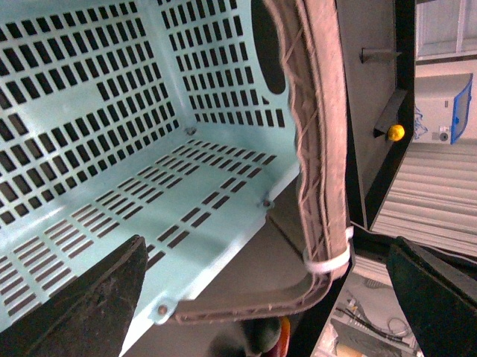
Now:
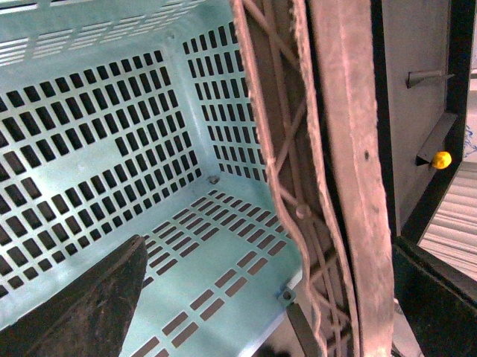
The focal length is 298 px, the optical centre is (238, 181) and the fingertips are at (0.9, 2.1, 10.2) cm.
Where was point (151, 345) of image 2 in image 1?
[148, 250]
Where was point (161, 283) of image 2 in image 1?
[150, 208]
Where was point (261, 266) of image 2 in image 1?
[242, 186]
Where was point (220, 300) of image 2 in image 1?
[207, 213]
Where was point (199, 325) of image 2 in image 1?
[190, 231]
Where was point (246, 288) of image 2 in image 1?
[229, 202]
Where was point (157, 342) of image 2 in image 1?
[153, 247]
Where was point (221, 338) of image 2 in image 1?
[211, 237]
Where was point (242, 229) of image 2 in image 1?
[222, 163]
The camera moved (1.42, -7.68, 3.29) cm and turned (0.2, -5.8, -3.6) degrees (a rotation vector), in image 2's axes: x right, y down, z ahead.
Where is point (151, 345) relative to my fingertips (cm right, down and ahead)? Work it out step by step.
Same point in image 1: (148, 250)
Lens distortion: small
Corrected for the turn = (148, 250) rotated by (-0.2, 5.8, 3.6) degrees = (176, 245)
Disparity in y = 245 - 345 = -100 px
Pixels from centre = 245 - 181 = 64 px
Depth = (focal length × move down - pixels from centre × move ahead) / disparity = (298 × (-7.68) - 64 × 3.29) / (-100) = (-2288.64 - 210.56) / (-100) = -2499.2 / (-100) = 25.0 cm
Right of the camera = (x - centre x) × depth / focal length = (151 - 238) × 25.0 / 298 = -7.3 cm
Down from the camera = (y - centre y) × depth / focal length = (345 - 181) × 25.0 / 298 = 13.8 cm
From the fingertips = (right, down, depth) - fingertips = (-7.3, 13.8, 25.0) - (0.9, 2.1, 10.2) = (-8.2, 11.7, 14.8) cm
Is that point where the fingertips would close? no
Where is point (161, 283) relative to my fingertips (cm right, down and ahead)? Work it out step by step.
Same point in image 1: (150, 208)
Lens distortion: small
Corrected for the turn = (150, 208) rotated by (-0.2, 5.8, 3.6) degrees = (180, 204)
Disparity in y = 204 - 283 = -79 px
Pixels from centre = 204 - 181 = 23 px
Depth = (focal length × move down - pixels from centre × move ahead) / disparity = (298 × (-7.68) - 23 × 3.29) / (-79) = (-2288.64 - 75.67) / (-79) = -2364.31 / (-79) = 29.9 cm
Right of the camera = (x - centre x) × depth / focal length = (161 - 238) × 29.9 / 298 = -7.7 cm
Down from the camera = (y - centre y) × depth / focal length = (283 - 181) × 29.9 / 298 = 10.2 cm
From the fingertips = (right, down, depth) - fingertips = (-7.7, 10.2, 29.9) - (0.9, 2.1, 10.2) = (-8.6, 8.1, 19.7) cm
Is that point where the fingertips would close? no
